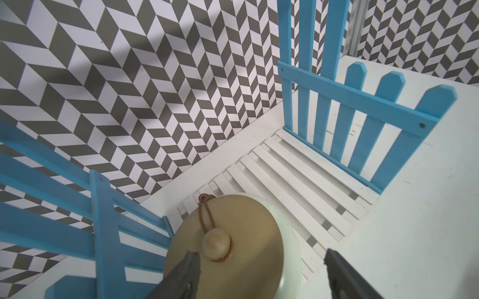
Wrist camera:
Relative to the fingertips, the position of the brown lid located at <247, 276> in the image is lower.
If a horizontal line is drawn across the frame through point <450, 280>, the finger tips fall above it.
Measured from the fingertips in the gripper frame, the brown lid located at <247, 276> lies 0.6 cm left, 3.9 cm down and 1.1 cm forward.
